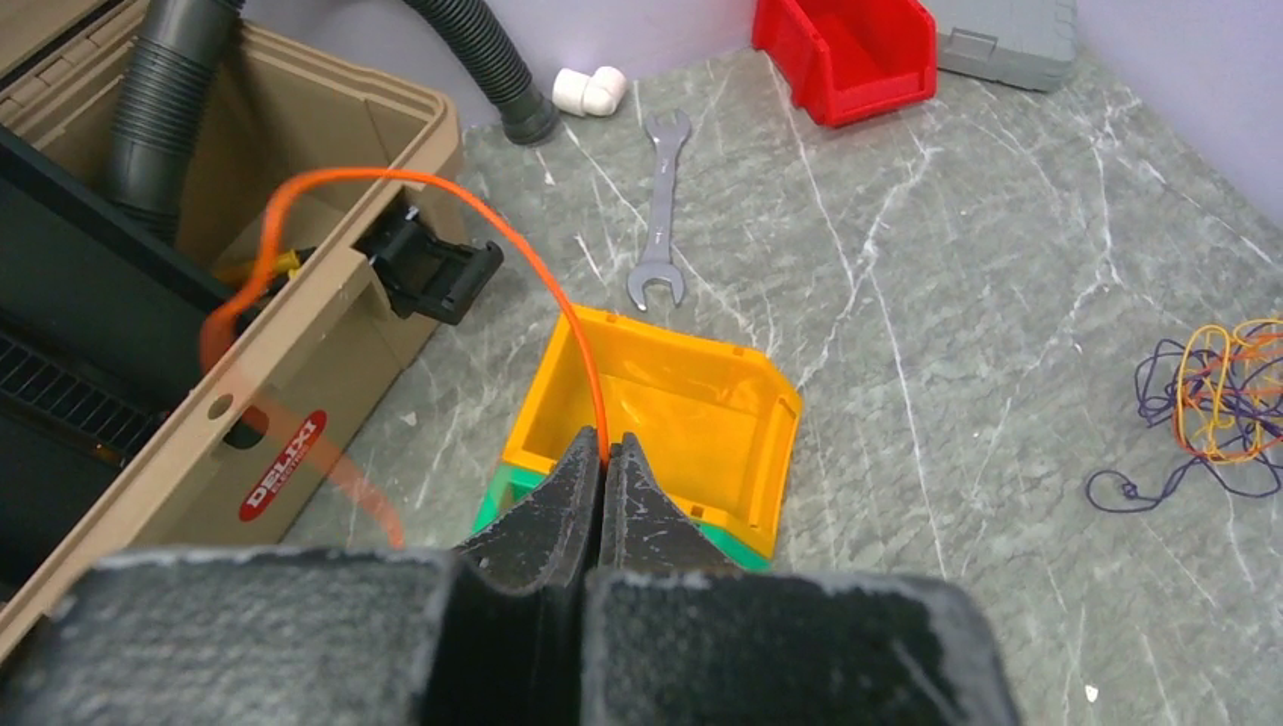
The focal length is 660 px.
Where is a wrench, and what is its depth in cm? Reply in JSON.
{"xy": [652, 271], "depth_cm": 55.0}
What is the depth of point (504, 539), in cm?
8.4
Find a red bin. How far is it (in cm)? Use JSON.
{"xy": [848, 49], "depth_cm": 68.2}
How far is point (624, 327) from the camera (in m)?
0.44
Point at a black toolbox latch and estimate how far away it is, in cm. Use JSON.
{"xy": [434, 273], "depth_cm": 39.8}
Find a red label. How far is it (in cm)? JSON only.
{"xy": [304, 437], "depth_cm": 41.2}
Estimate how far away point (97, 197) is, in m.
0.37
